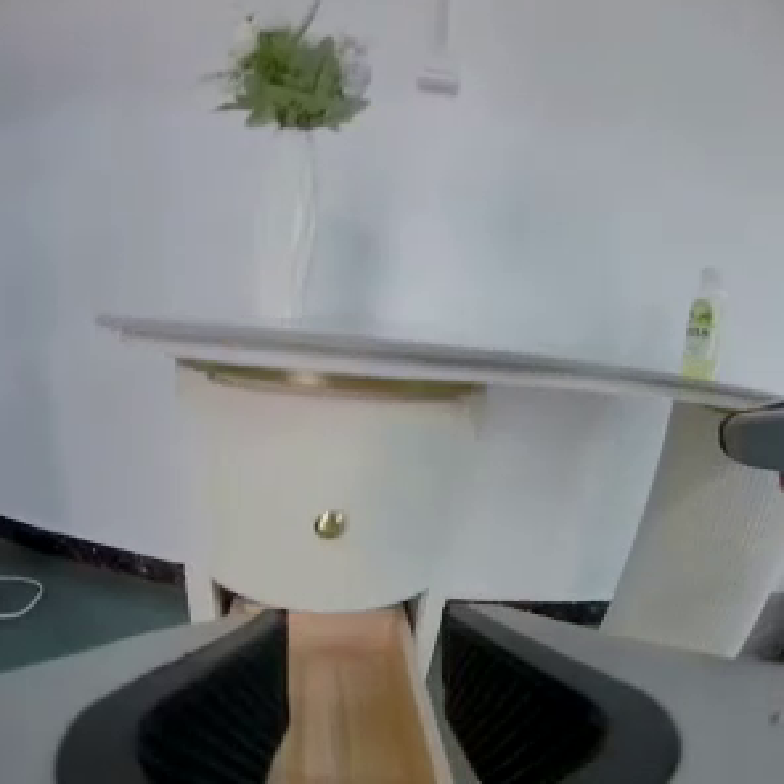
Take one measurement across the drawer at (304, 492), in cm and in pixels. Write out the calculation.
True span ~ 26.0 cm
Edges: (202, 485), (453, 504)
Span in the image = sqrt((453 - 202)**2 + (504 - 485)**2) = 252 px
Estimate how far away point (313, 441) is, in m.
0.34
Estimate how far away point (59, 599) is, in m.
0.89
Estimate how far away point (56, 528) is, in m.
1.02
